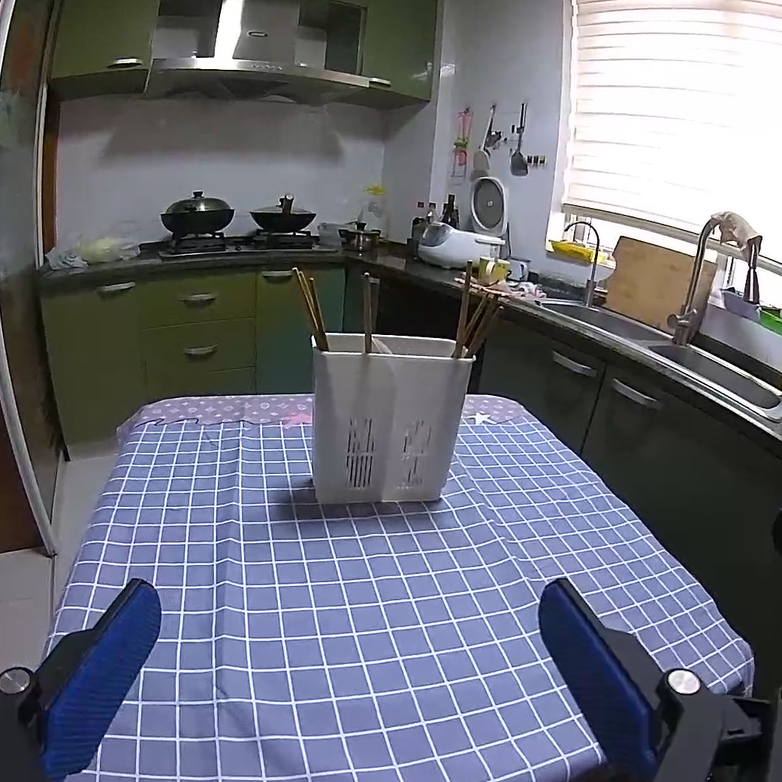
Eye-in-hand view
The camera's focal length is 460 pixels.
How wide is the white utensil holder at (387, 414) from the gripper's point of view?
5.4 inches
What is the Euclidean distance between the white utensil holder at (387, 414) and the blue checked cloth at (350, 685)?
9.3 inches
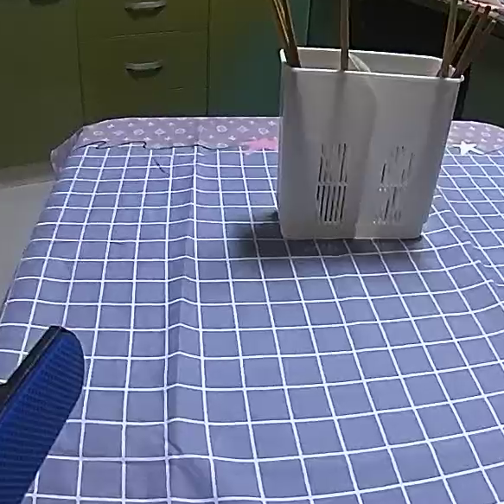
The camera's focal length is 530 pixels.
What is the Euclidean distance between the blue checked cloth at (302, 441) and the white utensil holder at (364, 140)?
9.3 inches
